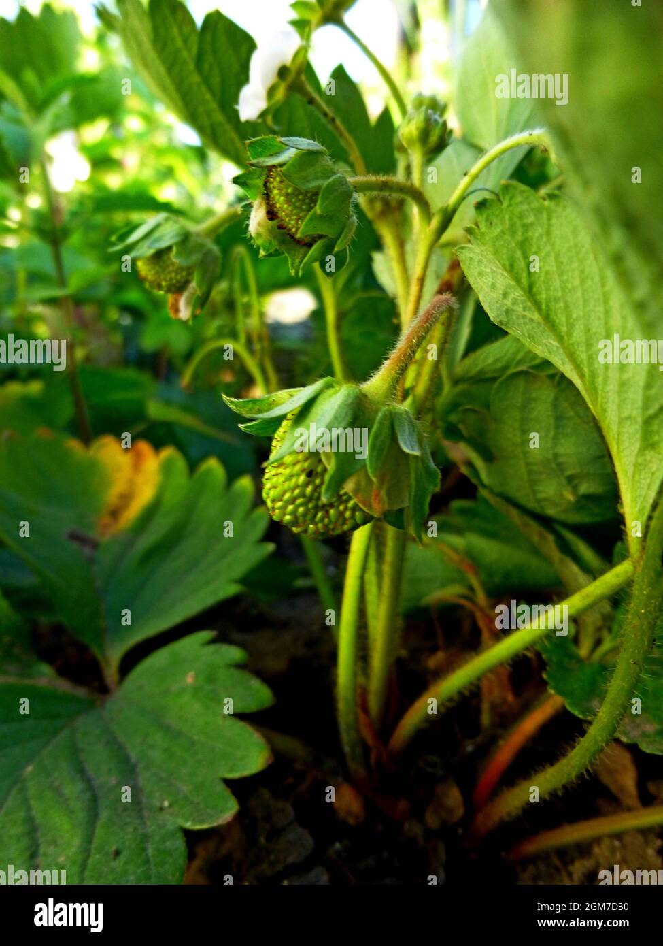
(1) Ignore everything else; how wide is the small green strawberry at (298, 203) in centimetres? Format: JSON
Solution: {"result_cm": 1.4}
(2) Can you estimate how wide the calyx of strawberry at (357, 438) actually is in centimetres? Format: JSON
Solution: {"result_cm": 3.0}
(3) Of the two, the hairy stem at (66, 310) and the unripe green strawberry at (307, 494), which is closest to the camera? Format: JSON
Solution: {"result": "unripe green strawberry"}
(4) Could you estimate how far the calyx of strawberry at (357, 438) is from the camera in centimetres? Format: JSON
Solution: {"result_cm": 11.6}
